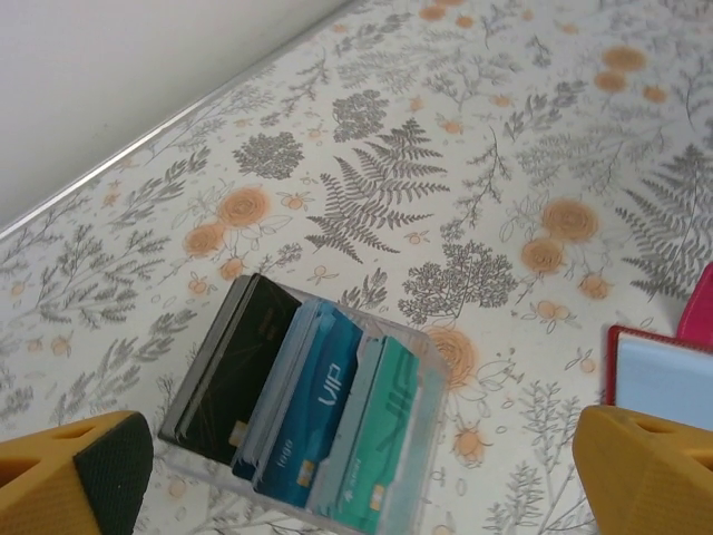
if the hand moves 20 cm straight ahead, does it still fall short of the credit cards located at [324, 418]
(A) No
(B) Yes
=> (A) No
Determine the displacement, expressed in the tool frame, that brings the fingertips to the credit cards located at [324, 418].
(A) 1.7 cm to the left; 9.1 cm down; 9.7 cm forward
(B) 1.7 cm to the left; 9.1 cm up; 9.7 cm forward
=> (A) 1.7 cm to the left; 9.1 cm down; 9.7 cm forward
